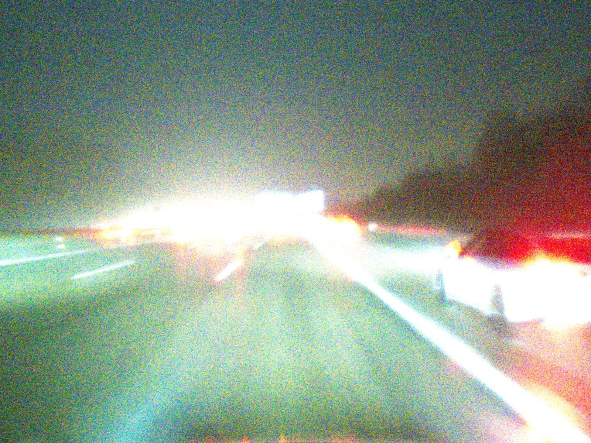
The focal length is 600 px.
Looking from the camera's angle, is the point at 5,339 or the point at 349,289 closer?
the point at 5,339

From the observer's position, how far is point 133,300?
1116 cm

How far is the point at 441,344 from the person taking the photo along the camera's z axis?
7475mm

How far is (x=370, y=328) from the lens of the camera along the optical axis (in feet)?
28.0

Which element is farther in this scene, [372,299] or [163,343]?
[372,299]

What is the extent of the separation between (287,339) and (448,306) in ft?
12.6

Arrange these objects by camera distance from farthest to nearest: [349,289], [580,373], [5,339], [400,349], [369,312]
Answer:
[349,289]
[369,312]
[5,339]
[400,349]
[580,373]

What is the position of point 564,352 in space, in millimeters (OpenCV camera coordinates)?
(2846, 1319, 6294)

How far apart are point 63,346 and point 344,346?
337cm

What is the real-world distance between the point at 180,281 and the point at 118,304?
3669mm

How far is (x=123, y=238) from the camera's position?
126 ft

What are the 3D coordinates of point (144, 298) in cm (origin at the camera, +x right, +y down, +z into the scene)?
(-294, 143, 1168)

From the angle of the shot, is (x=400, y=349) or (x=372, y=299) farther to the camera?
(x=372, y=299)

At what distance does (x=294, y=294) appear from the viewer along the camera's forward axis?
1246cm

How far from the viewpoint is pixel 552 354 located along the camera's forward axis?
6.40 meters

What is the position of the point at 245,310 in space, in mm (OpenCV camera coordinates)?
(-841, 1427, 10016)

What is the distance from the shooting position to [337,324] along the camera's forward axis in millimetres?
8833

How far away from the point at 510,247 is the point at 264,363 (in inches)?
152

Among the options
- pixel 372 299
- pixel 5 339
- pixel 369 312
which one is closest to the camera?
pixel 5 339

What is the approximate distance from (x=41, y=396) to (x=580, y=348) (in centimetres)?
517

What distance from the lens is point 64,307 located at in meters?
10.2

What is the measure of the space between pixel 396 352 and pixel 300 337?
4.66 ft

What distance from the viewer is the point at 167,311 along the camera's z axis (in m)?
9.87
